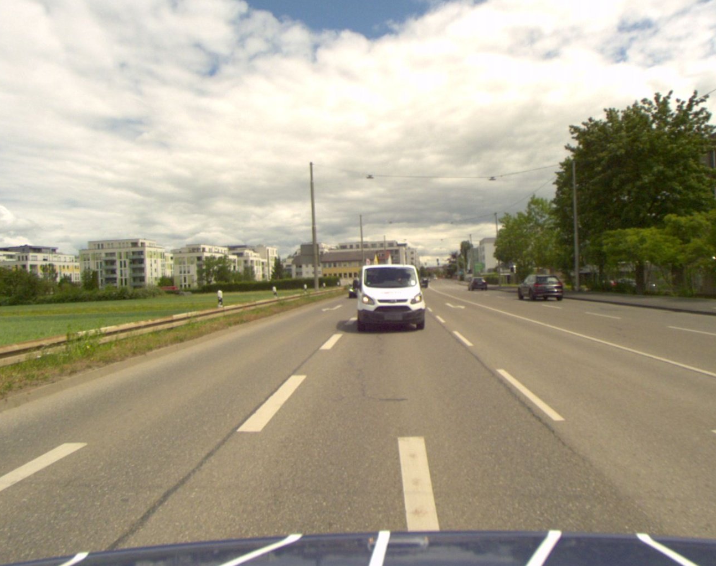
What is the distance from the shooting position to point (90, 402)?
24.2 ft

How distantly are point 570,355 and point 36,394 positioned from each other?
30.1 feet

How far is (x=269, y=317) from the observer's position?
64.9 feet

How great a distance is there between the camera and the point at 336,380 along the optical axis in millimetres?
8358

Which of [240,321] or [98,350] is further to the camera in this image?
[240,321]

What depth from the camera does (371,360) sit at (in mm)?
10330

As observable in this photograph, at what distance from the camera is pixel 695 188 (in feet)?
116

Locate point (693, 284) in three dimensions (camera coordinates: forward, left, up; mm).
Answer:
(28298, -19596, -109)

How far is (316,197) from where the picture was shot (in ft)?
125

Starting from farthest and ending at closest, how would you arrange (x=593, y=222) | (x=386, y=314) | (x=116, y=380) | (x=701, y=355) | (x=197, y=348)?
1. (x=593, y=222)
2. (x=386, y=314)
3. (x=197, y=348)
4. (x=701, y=355)
5. (x=116, y=380)

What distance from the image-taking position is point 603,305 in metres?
24.6

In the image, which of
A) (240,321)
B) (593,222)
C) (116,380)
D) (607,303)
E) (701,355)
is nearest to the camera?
(116,380)

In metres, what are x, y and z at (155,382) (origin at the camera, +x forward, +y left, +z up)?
(8.68, 3.38, -1.68)

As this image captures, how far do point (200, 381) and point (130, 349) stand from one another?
2749 mm

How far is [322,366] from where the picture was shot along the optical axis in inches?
381

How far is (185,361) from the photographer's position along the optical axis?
10.8 m

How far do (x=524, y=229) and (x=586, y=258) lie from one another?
18.0 metres

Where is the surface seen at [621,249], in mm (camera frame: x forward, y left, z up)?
(31873, -17162, 2172)

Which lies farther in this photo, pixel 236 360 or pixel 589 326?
pixel 589 326

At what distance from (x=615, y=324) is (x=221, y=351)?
39.7 feet

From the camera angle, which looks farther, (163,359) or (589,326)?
(589,326)

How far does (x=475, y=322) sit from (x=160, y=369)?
11.0m

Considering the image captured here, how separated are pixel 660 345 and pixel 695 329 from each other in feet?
12.9
